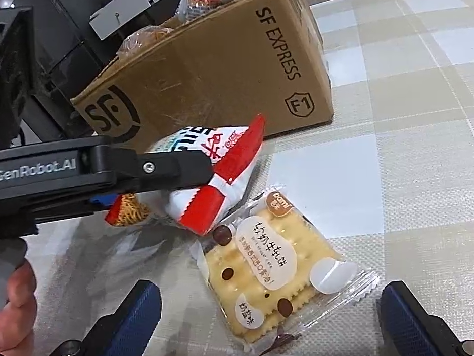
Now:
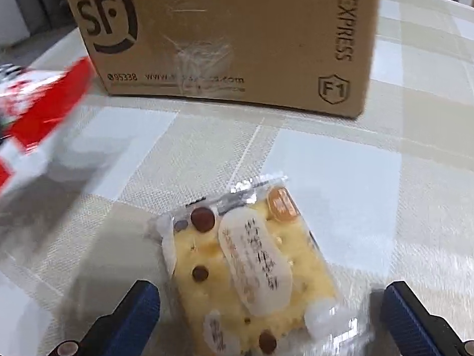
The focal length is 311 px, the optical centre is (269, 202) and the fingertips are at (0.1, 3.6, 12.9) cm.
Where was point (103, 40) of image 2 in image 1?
[115, 132]
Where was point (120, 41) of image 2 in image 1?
[129, 128]
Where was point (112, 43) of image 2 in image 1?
[123, 132]
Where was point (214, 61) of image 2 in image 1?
[204, 119]
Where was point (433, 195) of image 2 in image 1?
[412, 155]
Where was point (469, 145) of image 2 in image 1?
[437, 101]
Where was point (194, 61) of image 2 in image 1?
[189, 124]
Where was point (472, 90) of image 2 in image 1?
[431, 55]
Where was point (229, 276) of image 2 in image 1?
[249, 268]
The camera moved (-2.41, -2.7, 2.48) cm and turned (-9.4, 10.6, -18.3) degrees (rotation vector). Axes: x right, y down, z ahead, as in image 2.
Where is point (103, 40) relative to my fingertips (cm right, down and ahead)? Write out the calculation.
In image 1: (115, 132)
Lens distortion: too large to triangulate
Depth: about 15.8 cm
Right of the camera: about -10.7 cm
Down from the camera: about -10.4 cm
From the fingertips = (right, down, depth) - fingertips = (-10.7, -10.4, 15.8) - (0.1, 3.6, 12.9) = (-10.8, -14.0, 2.9) cm
If I closed now, would that point be between the fingertips? no
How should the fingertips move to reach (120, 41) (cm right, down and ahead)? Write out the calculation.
In image 1: (129, 128)
Lens distortion: too large to triangulate
Depth: about 15.7 cm
Right of the camera: about -9.3 cm
Down from the camera: about -9.9 cm
From the fingertips = (right, down, depth) - fingertips = (-9.3, -9.9, 15.7) - (0.1, 3.6, 12.9) = (-9.4, -13.5, 2.8) cm
If I closed now, would that point be between the fingertips? no
